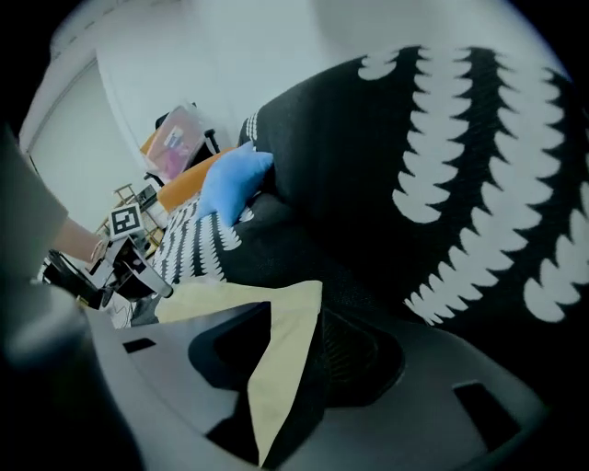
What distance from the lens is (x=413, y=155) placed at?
0.083 meters

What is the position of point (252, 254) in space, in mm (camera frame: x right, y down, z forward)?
(-84, 39, 267)

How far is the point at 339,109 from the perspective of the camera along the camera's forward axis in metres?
0.131

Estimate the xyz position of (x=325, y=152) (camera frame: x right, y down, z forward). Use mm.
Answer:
(42, -117, 178)

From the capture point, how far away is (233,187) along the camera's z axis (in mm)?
353

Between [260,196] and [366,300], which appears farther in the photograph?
[260,196]

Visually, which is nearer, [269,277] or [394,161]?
[394,161]

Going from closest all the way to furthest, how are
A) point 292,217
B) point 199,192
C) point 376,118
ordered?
point 376,118
point 292,217
point 199,192

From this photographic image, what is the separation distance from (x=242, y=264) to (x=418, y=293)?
0.271 metres

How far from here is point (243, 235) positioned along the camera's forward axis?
31.2 cm

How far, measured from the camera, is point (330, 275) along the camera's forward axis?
0.654ft

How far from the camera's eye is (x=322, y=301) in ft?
0.576

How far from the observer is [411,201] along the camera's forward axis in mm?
97

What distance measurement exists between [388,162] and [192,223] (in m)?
0.563

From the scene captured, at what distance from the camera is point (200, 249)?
318 millimetres

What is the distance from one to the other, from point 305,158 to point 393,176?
0.161 meters

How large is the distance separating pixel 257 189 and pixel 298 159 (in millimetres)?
211
